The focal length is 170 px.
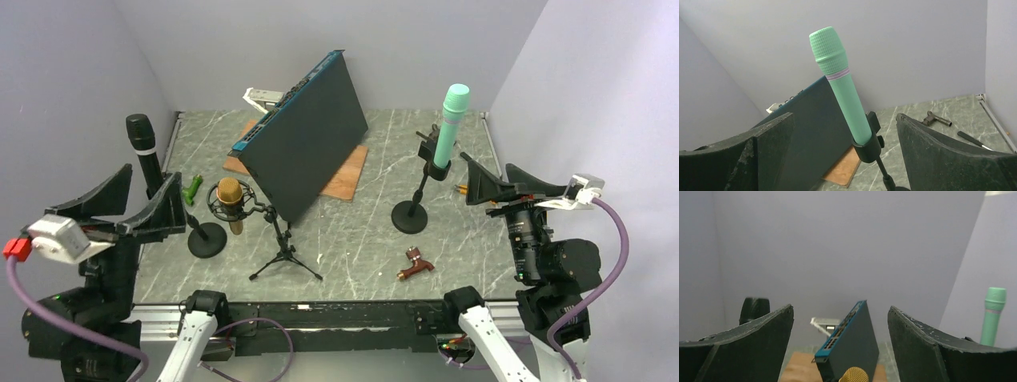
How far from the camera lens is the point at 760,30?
77.2cm

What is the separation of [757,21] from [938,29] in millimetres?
744

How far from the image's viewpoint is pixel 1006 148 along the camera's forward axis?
511 millimetres

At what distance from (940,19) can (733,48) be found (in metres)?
0.933

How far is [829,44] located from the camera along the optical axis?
0.228m

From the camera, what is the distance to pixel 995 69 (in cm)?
58.4

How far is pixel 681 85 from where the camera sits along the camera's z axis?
0.749m

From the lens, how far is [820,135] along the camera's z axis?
2.152 feet

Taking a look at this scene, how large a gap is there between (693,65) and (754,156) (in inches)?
39.90

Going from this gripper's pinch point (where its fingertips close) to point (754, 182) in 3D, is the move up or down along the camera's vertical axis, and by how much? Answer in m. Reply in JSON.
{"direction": "down", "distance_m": 0.027}

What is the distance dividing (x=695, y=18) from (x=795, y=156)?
2.666ft

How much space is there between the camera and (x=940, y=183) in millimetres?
75

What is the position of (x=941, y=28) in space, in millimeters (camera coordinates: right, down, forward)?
(321, -239, 613)

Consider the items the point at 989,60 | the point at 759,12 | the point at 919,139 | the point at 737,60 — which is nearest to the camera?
the point at 919,139

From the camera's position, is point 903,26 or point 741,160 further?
point 903,26

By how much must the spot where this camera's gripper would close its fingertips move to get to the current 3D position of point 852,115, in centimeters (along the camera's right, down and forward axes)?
(0.7, 1.3, 11.9)

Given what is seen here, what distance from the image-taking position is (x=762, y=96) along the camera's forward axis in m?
1.010

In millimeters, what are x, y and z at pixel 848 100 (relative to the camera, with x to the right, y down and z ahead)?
(-4, 8, 258)

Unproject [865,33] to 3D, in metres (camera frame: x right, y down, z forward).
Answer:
(0.058, -0.243, 0.682)

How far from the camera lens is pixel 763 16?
0.731 meters

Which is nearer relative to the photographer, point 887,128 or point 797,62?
point 887,128

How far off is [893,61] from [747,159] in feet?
2.298

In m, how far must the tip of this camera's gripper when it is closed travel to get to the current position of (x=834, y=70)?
0.105

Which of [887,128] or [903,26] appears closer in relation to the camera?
[903,26]

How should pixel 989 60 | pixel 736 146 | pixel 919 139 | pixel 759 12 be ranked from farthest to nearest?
pixel 759 12 > pixel 989 60 > pixel 919 139 > pixel 736 146

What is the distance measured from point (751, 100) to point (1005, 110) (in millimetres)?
1220

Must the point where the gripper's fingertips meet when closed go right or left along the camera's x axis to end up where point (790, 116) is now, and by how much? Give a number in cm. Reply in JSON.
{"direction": "left", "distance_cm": 4.4}
